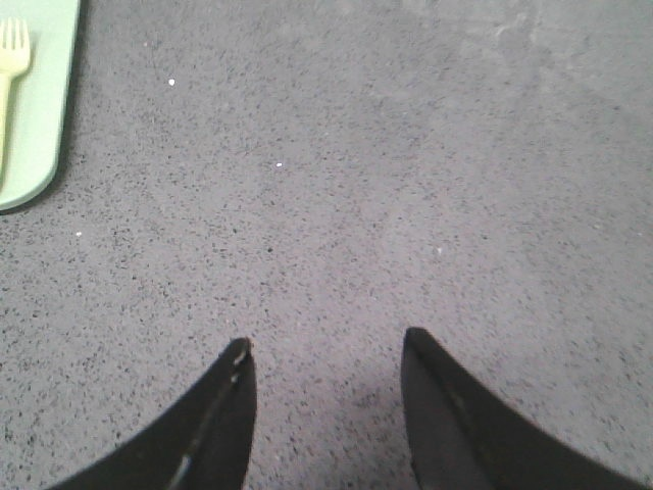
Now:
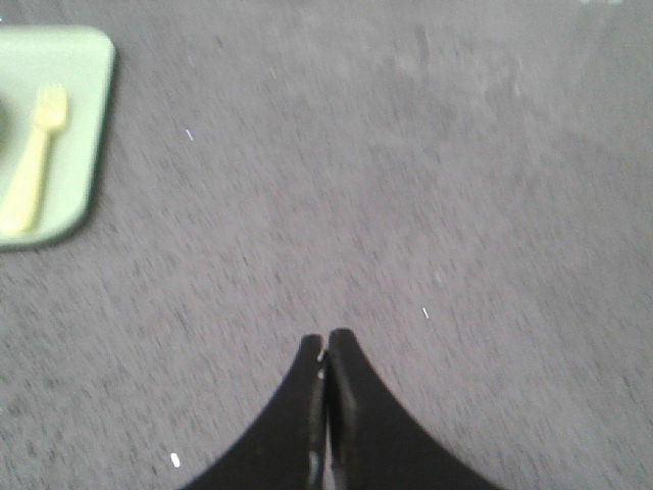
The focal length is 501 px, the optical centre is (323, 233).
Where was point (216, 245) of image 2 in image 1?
[203, 212]
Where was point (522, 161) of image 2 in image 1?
[535, 122]
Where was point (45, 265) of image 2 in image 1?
[13, 234]
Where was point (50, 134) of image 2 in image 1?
[12, 79]
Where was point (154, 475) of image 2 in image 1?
hidden
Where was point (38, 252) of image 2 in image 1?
[5, 219]
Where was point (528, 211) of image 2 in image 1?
[538, 179]
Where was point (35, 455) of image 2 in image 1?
[11, 440]
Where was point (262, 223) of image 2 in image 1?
[253, 187]
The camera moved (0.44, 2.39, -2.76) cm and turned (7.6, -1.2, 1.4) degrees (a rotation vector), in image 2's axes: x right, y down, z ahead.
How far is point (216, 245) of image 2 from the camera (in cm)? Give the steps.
Same point in image 1: (203, 212)
Lens distortion: small
Without the rotation = (203, 212) rotated by (-7.6, 1.2, -1.4) degrees = (214, 281)
Shift in y = 281 - 245 = 36 px
Pixels from centre = 281 - 233 = 48 px
Depth = (focal length · move down - pixels from centre · move ahead) / shift = (501 · 2.39 - 48 · (-2.76)) / 36 = (1197.39 - (-132.48)) / 36 = 1329.87 / 36 = 36.9 cm
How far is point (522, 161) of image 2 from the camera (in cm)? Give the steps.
Same point in image 1: (535, 122)
Lens distortion: small
Without the rotation = (535, 122) rotated by (-7.6, 1.2, -1.4) degrees = (541, 184)
Shift in y = 184 - 161 = 23 px
Pixels from centre = 184 - 233 = -49 px
Depth = (focal length · move down - pixels from centre · move ahead) / shift = (501 · 2.39 - (-49) · (-2.76)) / 23 = (1197.39 - 135.24) / 23 = 1062.15 / 23 = 46.2 cm
